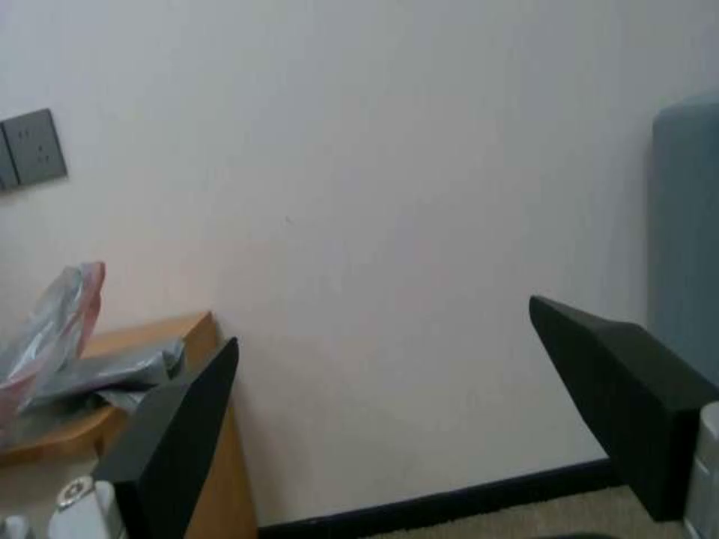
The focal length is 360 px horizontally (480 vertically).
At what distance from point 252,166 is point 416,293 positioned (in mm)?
350

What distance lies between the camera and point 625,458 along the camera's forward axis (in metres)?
0.087

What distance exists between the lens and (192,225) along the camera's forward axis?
0.677m

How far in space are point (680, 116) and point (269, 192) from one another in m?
0.670

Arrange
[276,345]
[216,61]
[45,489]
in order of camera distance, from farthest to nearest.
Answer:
[276,345]
[216,61]
[45,489]

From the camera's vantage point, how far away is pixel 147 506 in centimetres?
7.8

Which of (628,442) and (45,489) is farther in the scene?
(45,489)

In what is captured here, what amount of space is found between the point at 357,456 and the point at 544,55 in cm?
66.8

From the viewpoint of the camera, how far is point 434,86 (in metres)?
0.629

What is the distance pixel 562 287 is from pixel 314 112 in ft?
1.718

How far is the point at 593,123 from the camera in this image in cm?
63.4

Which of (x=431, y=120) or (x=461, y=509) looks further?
(x=461, y=509)

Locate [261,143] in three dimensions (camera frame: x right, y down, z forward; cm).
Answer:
(-17.8, -17.1, 65.1)

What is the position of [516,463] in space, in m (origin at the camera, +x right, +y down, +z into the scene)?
(0.326, 0.305, 0.756)

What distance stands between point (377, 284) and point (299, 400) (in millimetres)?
238

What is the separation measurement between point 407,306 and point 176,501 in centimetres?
62.3

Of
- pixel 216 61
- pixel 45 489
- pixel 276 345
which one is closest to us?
pixel 45 489

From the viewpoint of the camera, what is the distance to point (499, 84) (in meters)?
0.627

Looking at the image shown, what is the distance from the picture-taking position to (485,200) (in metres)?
0.661

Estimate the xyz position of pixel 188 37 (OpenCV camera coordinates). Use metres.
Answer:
(-0.298, -0.302, 0.621)

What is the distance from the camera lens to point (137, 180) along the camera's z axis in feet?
2.176

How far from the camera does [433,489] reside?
0.769 m
